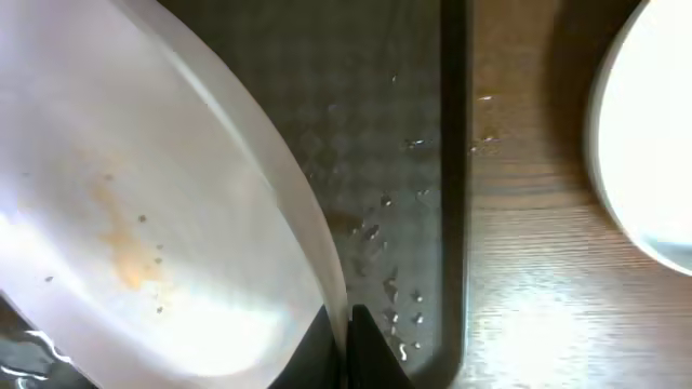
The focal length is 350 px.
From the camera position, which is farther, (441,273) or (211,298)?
(441,273)

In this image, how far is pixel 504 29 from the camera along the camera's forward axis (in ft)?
0.640

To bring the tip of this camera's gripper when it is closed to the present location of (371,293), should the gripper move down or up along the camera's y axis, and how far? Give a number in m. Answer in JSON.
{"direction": "down", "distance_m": 0.029}

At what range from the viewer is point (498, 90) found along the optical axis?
20.1 cm

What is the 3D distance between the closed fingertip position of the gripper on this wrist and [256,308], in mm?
33

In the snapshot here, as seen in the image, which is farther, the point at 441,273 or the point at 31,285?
the point at 441,273

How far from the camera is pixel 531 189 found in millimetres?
208

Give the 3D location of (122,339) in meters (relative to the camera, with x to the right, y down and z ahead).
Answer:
(-0.092, 0.062, 0.146)

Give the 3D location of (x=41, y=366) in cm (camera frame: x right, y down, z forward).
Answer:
(-20.6, 11.9, 23.8)

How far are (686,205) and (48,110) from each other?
0.309 metres

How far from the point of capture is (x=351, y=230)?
0.217m

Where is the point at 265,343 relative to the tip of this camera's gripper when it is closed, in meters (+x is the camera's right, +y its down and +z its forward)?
(-0.026, 0.016, 0.023)

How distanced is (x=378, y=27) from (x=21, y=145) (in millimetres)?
171

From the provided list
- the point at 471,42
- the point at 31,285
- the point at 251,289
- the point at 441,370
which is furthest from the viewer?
the point at 441,370

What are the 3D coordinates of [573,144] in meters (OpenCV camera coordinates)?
(0.135, -0.029, 0.203)

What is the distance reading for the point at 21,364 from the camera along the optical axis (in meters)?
0.238

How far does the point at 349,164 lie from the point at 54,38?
14.4 cm

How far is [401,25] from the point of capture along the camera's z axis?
196 mm

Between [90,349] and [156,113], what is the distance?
0.114m

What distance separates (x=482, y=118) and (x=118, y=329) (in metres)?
0.210

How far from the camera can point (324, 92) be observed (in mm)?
205

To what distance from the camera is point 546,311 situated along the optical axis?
0.219 metres

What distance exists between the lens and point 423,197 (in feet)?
0.695

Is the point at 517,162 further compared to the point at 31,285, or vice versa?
the point at 517,162

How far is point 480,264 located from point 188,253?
0.170 metres

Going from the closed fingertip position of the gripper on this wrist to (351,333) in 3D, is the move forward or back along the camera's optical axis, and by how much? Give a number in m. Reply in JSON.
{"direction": "back", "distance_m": 0.020}

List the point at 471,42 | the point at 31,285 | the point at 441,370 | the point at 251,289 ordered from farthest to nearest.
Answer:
the point at 441,370 → the point at 471,42 → the point at 31,285 → the point at 251,289
